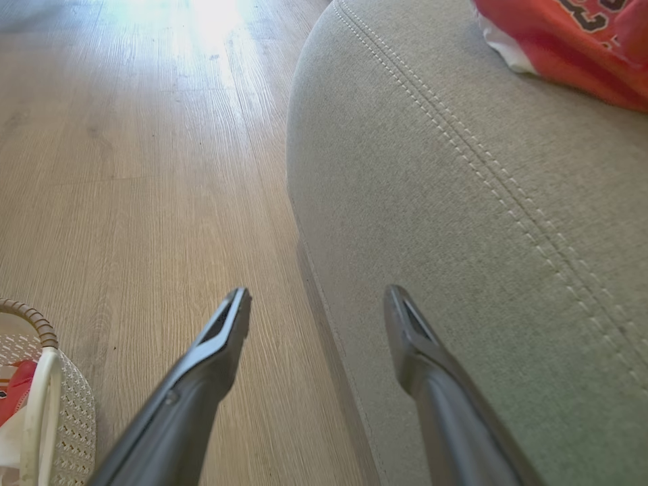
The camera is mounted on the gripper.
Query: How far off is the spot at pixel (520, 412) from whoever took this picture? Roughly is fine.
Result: ~13 centimeters.
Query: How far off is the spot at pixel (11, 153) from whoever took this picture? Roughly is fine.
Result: ~59 centimeters.
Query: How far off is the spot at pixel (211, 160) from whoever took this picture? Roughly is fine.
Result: ~62 centimeters.
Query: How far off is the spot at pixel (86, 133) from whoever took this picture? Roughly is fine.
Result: ~64 centimeters.
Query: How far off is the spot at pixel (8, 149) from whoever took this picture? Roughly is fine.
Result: ~59 centimeters.
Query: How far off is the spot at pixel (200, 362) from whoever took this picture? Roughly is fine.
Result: ~8 centimeters.
